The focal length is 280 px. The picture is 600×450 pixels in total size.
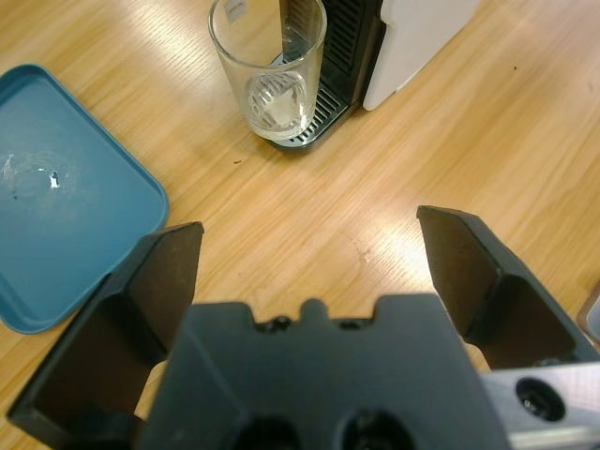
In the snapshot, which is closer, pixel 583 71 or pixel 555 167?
pixel 555 167

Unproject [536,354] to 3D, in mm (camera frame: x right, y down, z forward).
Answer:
(55, 27, 66)

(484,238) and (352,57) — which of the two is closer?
(484,238)

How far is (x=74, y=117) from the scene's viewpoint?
26.7 centimetres

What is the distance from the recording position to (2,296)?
0.23 metres

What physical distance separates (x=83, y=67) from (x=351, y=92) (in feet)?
0.91

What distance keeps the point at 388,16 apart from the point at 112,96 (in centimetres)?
26.6

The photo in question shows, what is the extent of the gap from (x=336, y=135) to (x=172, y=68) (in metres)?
0.18

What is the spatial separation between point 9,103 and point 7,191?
97mm

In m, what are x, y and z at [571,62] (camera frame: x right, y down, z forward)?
(0.304, -0.207, 0.304)

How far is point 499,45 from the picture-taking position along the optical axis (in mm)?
304

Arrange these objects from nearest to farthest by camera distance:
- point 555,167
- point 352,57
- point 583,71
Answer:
1. point 352,57
2. point 555,167
3. point 583,71

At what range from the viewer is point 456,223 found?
0.305ft

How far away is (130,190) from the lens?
25.6 centimetres

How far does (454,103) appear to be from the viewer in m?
0.29

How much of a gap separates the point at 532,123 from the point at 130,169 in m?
0.41

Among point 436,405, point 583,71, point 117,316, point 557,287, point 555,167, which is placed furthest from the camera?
point 583,71

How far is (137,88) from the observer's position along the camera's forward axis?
278 millimetres

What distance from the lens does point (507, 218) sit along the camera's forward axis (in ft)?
0.87

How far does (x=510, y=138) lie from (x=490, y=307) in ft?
0.94

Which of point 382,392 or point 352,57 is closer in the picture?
point 382,392

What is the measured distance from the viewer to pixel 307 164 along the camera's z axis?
10.60 inches

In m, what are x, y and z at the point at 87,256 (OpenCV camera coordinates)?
(-0.192, 0.012, 0.244)
